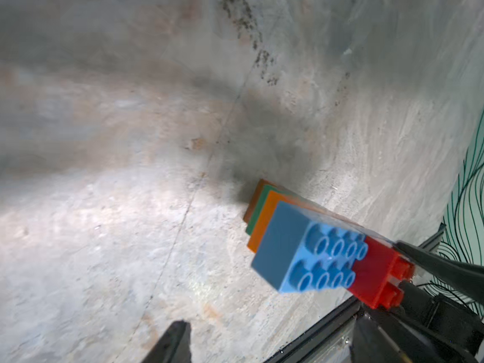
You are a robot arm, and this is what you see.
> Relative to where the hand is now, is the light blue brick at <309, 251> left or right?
right
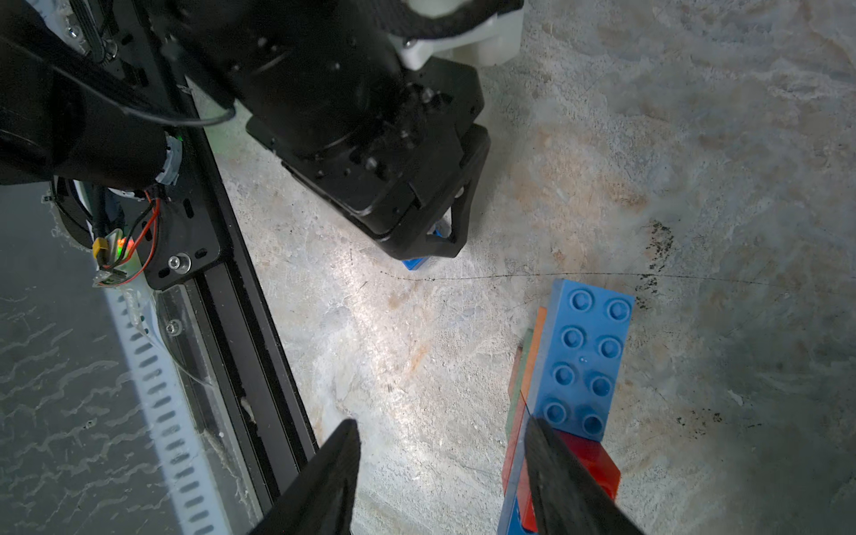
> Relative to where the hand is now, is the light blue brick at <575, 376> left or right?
right
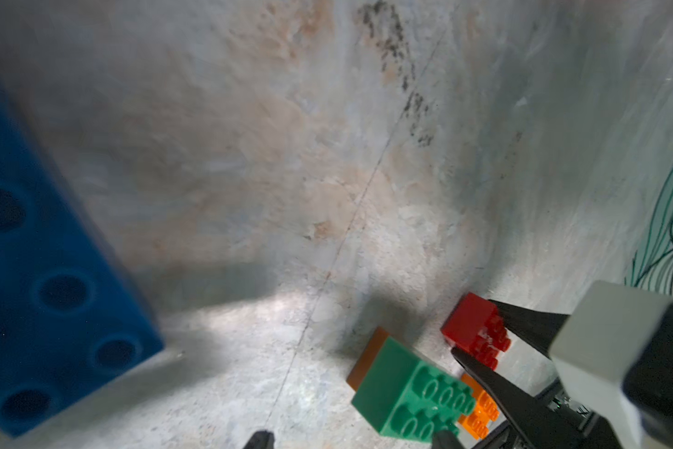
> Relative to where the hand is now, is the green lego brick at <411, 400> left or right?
right
